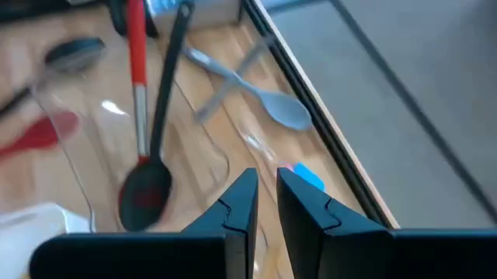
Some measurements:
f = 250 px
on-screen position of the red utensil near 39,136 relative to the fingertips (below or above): Above
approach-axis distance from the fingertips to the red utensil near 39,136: 27.0 centimetres
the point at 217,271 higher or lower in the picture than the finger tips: Lower
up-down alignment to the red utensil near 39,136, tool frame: 8.0 centimetres down
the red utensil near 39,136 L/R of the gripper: Left
